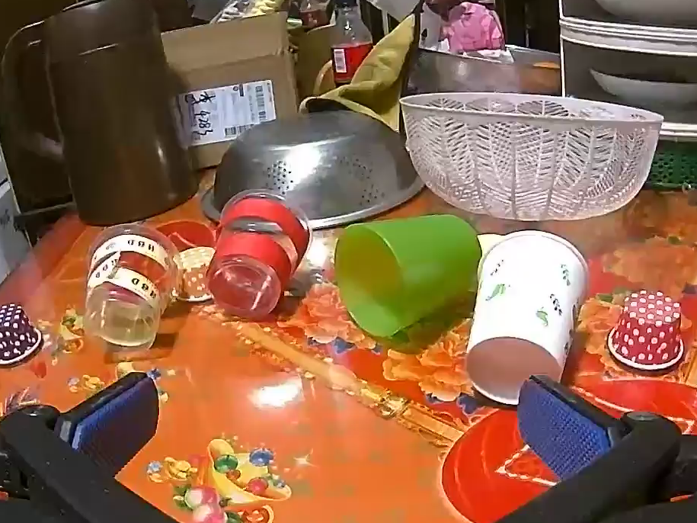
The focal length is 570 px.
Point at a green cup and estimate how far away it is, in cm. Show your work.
Location: (394, 269)
Edges: (402, 219), (415, 323)
Apparent size = √((415 − 402)² + (323 − 219)²) = 105 px
Actual size ≈ 6.5 cm
Distance from the camera = focal length × actual size ÷ apparent size = 570 × 6.5 ÷ 105 = 35.3 cm
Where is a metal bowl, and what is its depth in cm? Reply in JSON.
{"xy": [340, 166], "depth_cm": 55.8}
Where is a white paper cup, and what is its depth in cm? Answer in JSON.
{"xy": [535, 276], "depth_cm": 29.3}
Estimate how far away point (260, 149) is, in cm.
57.9
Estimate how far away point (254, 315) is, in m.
0.401
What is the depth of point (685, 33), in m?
0.448
